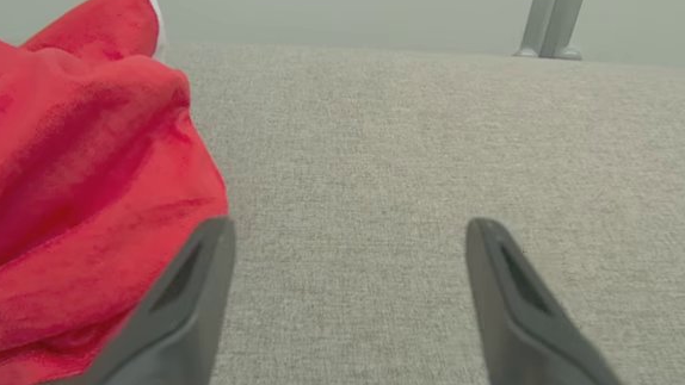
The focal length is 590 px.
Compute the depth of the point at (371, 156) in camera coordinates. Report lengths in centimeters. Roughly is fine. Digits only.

28

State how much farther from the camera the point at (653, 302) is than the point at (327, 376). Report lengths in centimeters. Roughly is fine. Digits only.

3

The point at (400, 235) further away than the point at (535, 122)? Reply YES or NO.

NO

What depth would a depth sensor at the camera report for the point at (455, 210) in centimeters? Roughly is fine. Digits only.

26

